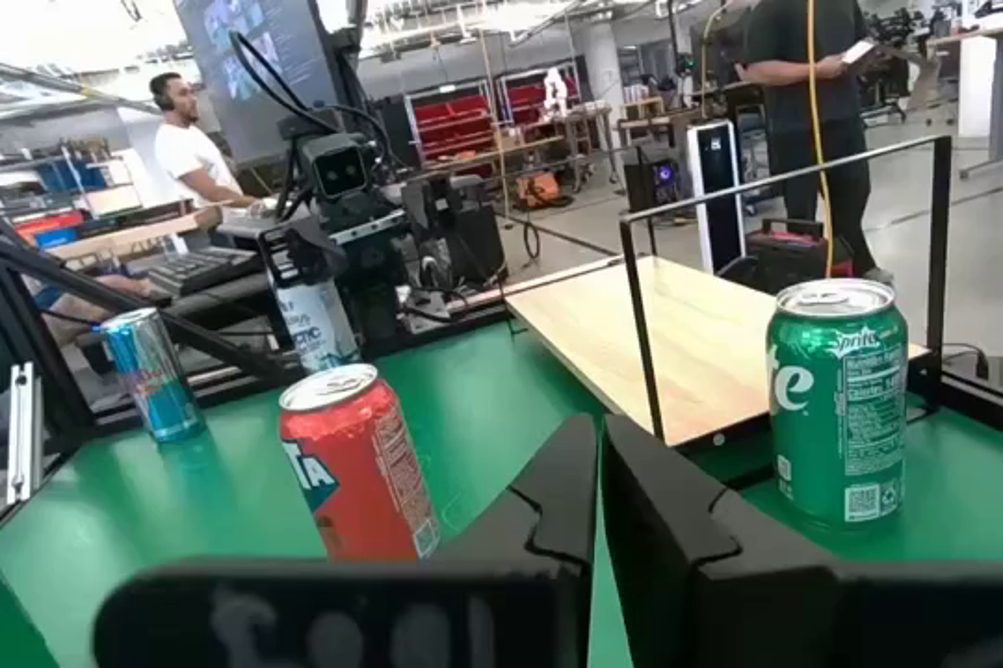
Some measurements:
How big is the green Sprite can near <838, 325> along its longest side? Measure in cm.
12.9 cm.
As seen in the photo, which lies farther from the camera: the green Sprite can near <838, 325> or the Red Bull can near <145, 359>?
The Red Bull can.
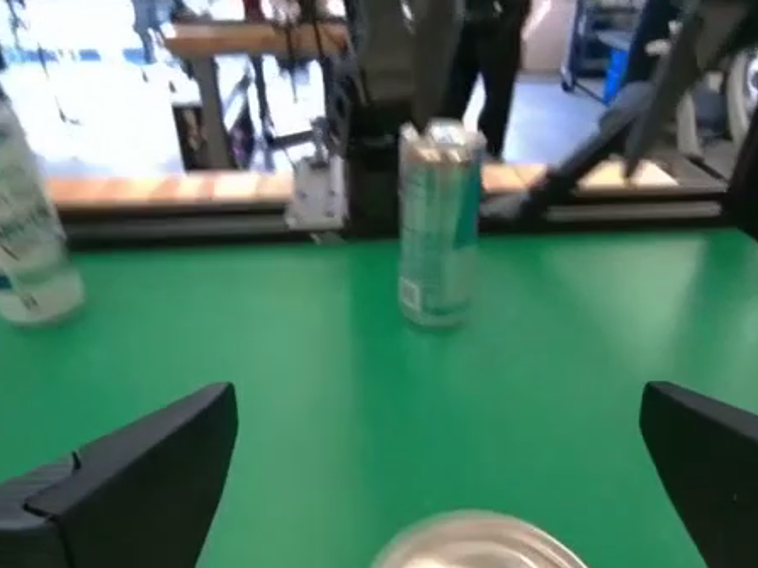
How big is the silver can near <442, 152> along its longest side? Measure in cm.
14.3 cm.
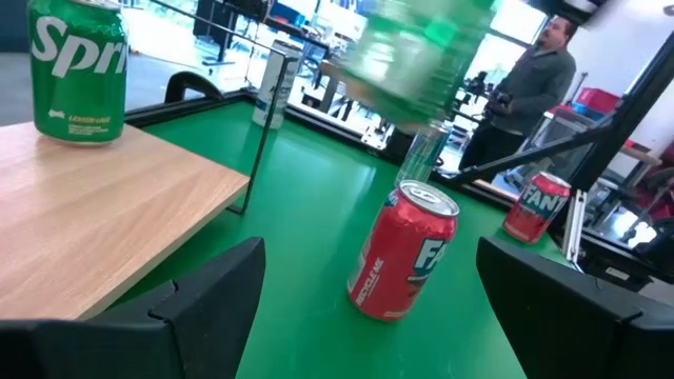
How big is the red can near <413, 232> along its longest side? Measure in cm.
13.2 cm.
